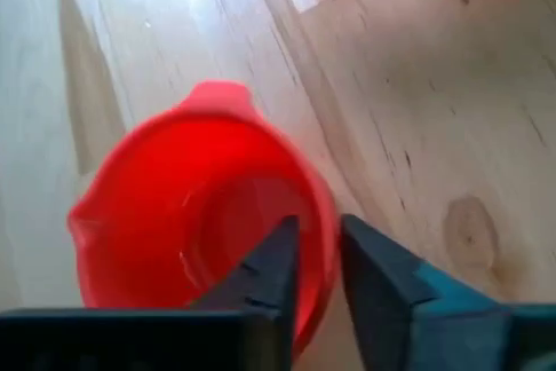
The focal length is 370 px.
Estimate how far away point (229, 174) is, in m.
0.14
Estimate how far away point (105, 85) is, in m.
0.18
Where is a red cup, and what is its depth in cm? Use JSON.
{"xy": [204, 176], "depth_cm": 13.5}
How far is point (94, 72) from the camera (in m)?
0.18
